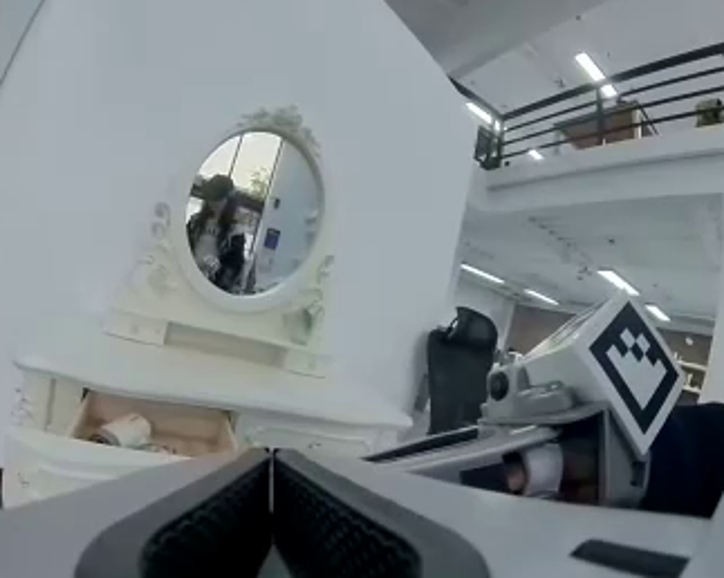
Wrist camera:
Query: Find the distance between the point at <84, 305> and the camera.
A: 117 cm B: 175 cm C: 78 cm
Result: C: 78 cm
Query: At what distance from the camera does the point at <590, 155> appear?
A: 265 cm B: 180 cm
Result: A: 265 cm
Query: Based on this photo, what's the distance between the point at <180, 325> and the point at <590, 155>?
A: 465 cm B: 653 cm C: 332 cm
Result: C: 332 cm
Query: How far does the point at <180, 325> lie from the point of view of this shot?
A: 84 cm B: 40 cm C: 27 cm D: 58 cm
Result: A: 84 cm
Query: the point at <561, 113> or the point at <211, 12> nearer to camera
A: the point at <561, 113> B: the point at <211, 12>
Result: B: the point at <211, 12>
